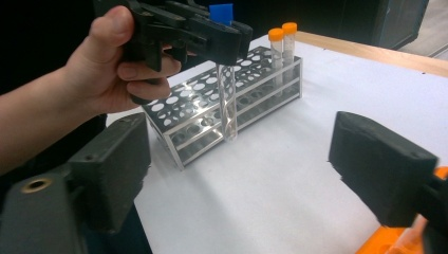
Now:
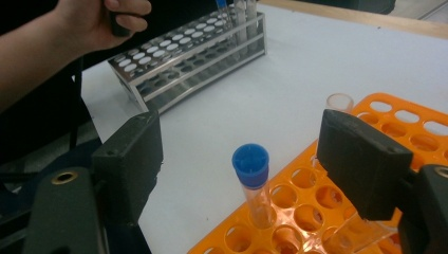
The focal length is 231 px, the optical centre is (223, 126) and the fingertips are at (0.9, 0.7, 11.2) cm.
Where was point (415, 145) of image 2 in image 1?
out of view
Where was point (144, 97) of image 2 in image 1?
[176, 146]
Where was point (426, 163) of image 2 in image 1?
out of view
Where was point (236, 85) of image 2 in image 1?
[269, 131]
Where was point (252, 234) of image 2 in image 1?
out of view
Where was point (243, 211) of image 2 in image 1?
out of view
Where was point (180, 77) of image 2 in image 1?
[213, 125]
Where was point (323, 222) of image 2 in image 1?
out of view
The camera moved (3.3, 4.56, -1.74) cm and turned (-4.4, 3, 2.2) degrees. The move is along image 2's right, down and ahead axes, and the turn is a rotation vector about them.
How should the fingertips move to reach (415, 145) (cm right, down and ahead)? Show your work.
In image 1: out of view, so can't triangulate
Estimated depth ≈ 18.4 cm
Right of the camera ≈ 15.5 cm
Down from the camera ≈ 1.5 cm
From the fingertips = (right, down, depth) - fingertips = (15.5, 1.5, 18.4) - (0.9, 0.7, 11.2) = (14.6, 0.8, 7.2) cm
Would closing now pinch that exact spot? no
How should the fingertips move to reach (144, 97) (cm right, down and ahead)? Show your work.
In image 1: (176, 146)
Lens distortion: small
Without the rotation = (176, 146) rotated by (4.4, -3, -2.2) degrees = (164, 130)
Disparity in y = 130 - 97 = 33 px
Pixels from centre = 130 - 126 = 4 px
Depth = (focal length * move down - pixels from centre * move ahead) / disparity = (231 * 4.56 - 4 * (-1.74)) / 33 = (1053.36 - (-6.96)) / 33 = 1060.32 / 33 = 32.1 cm
Right of the camera = (x - centre x) * depth / focal length = (144 - 223) * 32.1 / 231 = -11.0 cm
Down from the camera = (y - centre y) * depth / focal length = (97 - 126) * 32.1 / 231 = -4.0 cm
From the fingertips = (right, down, depth) - fingertips = (-11.0, -4.0, 32.1) - (0.9, 0.7, 11.2) = (-11.9, -4.7, 20.9) cm
Would closing now pinch that exact spot? no
